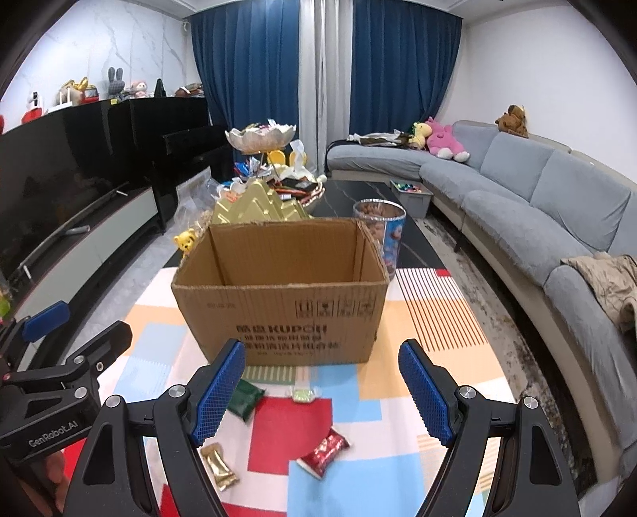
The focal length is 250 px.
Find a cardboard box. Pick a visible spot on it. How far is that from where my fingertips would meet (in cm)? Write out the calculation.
Where the fingertips would meet: at (324, 341), depth: about 12.9 cm
Cardboard box: at (301, 289), depth: about 23.2 cm
Forward = object depth - fingertip depth = 23.2 - 12.9 = 10.3 cm
Right of the fingertips: about -2.0 cm
Down from the fingertips: about -2.1 cm
Total distance = sqrt(forward^2 + right^2 + down^2) = sqrt(10.3^2 + (-2.0)^2 + (-2.1)^2) = 10.7 cm
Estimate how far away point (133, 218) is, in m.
1.210
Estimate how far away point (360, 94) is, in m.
2.086
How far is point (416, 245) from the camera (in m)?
0.604
